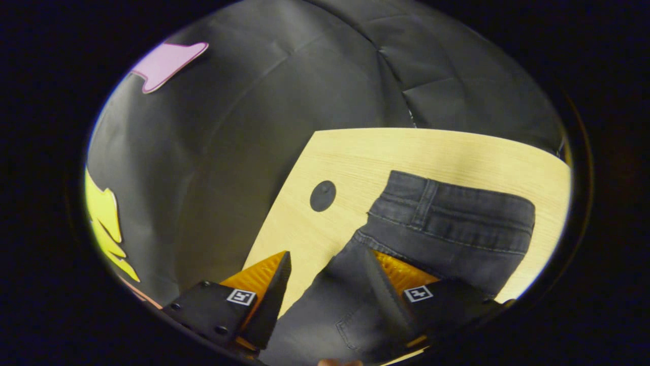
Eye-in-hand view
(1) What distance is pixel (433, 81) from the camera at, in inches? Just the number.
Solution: 15.5
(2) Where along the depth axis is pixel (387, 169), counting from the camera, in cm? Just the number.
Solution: 20.3
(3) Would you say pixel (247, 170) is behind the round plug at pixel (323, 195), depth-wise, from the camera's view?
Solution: yes
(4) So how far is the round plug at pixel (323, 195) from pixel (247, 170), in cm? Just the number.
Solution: 17.3
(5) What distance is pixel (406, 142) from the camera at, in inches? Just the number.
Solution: 7.8
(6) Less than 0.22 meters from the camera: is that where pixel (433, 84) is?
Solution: no
